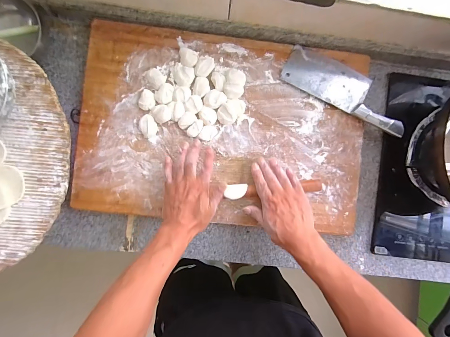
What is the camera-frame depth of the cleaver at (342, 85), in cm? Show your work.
Edge pixels: (282, 67), (404, 128)
True size across the view ~ 29.1 cm
Apparent size = sqrt((404 - 282)**2 + (128 - 67)**2) = 136 px
Focal length ~ 250 px
Depth = focal length * true size / apparent size = 250 * 29.1 / 136 = 53.5 cm
